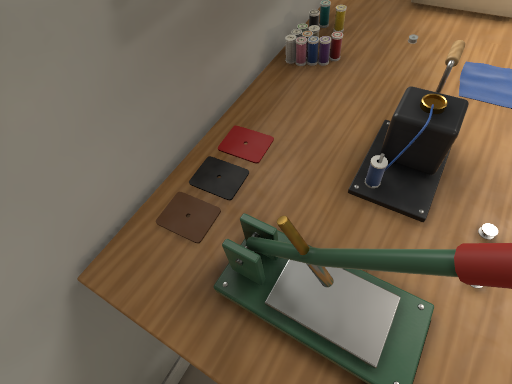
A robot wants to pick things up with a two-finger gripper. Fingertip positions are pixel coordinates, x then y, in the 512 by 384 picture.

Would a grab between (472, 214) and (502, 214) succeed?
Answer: No

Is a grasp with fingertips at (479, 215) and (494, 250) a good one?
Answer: Yes

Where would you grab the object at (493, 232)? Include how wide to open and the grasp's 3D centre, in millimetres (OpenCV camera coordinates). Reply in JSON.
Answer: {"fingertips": [[471, 232], [501, 232]], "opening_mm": 41, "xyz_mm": [332, 58, 453]}

